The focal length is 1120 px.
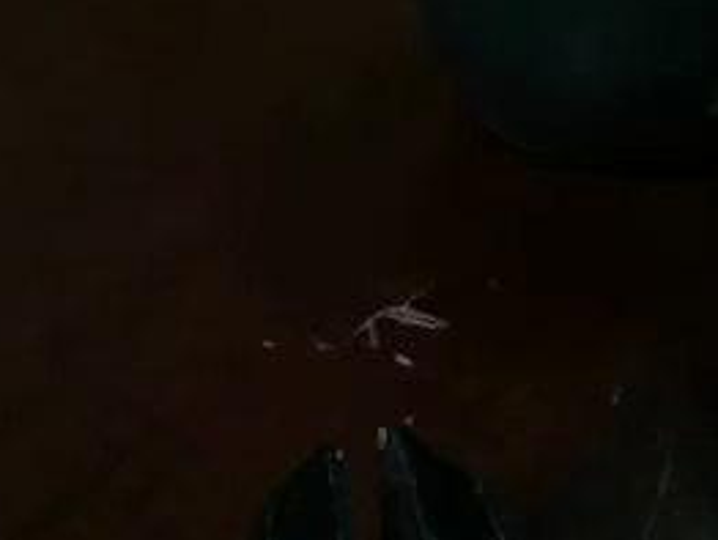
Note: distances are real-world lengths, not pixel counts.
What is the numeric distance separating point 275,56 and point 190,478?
0.113 m

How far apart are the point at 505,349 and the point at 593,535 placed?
4.2cm

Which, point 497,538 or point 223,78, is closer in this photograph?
point 497,538

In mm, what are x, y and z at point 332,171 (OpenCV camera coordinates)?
(-6, -22, 253)

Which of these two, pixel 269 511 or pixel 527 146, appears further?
pixel 527 146

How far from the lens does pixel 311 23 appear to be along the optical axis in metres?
0.280

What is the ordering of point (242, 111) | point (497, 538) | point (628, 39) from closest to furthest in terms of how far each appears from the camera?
point (497, 538)
point (628, 39)
point (242, 111)

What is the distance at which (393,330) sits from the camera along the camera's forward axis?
0.755 feet

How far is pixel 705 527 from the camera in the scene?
0.211 metres

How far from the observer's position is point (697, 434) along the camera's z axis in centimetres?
22.2

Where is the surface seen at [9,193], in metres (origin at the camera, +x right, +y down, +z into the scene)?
(-0.078, -0.017, 0.243)

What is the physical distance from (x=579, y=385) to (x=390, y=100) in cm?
8.4

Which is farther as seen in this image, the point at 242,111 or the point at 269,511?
the point at 242,111

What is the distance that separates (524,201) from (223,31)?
0.284ft

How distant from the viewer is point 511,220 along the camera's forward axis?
0.249 m

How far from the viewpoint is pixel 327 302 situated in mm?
233

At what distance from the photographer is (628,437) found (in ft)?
0.724

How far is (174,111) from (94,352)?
0.067 meters

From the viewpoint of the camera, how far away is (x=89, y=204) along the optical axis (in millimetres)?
243

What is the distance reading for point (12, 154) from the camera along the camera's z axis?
24.9cm

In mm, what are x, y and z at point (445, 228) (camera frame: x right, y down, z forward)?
(18, -9, 246)

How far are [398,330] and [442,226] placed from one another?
0.029m

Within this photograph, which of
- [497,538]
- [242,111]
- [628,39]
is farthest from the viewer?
[242,111]
